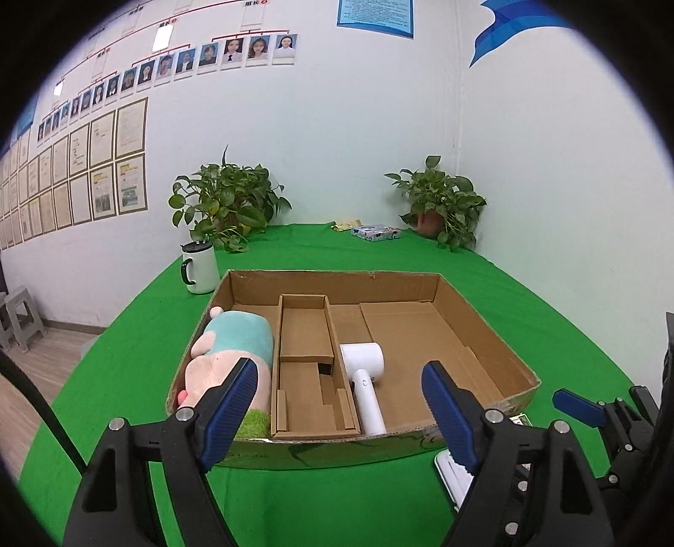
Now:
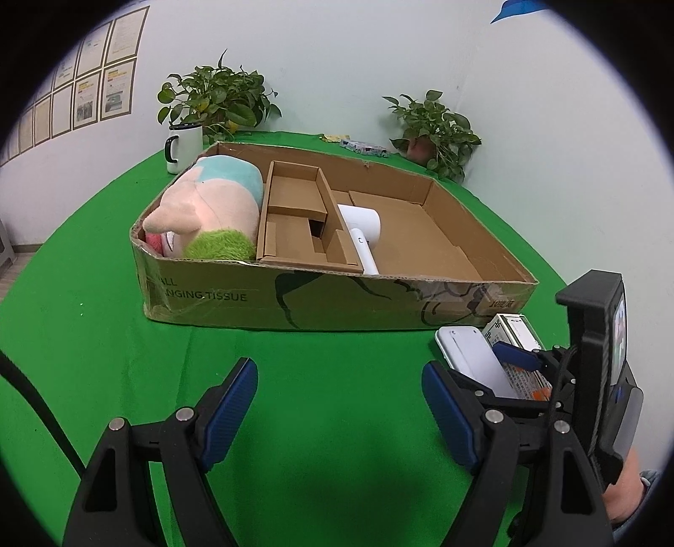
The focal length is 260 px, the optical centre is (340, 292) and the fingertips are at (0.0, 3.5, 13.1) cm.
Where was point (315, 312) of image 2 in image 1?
[325, 460]
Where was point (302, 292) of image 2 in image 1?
[311, 452]
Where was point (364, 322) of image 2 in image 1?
[368, 460]
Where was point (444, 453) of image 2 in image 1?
out of view
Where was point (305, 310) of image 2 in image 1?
[316, 459]
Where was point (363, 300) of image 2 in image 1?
[363, 450]
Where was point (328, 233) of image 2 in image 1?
[336, 377]
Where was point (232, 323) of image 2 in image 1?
[260, 466]
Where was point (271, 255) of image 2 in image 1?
[283, 430]
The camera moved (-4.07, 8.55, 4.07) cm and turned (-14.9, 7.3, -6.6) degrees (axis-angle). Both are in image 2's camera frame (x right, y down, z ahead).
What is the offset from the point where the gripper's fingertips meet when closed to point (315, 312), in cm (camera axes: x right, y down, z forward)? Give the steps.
Match in image 1: (325, 460)
Lens distortion: too large to triangulate
Depth ≈ 21.0 cm
Right of the camera = (x - centre x) · depth / focal length = (315 - 340) · 21.0 / 260 = -2.0 cm
Down from the camera = (y - centre y) · depth / focal length = (312 - 292) · 21.0 / 260 = 1.6 cm
From the fingertips = (right, down, depth) - fingertips = (-2.0, 1.6, 21.0) - (0.0, 3.5, 13.1) = (-2.0, -1.9, 7.9) cm
Is that point where the fingertips would close? no
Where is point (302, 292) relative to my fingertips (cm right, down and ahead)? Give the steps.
Match in image 1: (311, 452)
Lens distortion: too large to triangulate
Depth ≈ 19.1 cm
Right of the camera = (x - centre x) · depth / focal length = (302 - 340) · 19.1 / 260 = -2.8 cm
Down from the camera = (y - centre y) · depth / focal length = (292 - 292) · 19.1 / 260 = 0.0 cm
From the fingertips = (right, down, depth) - fingertips = (-2.8, 0.0, 19.1) - (0.0, 3.5, 13.1) = (-2.8, -3.5, 6.0) cm
Is that point where the fingertips would close? no
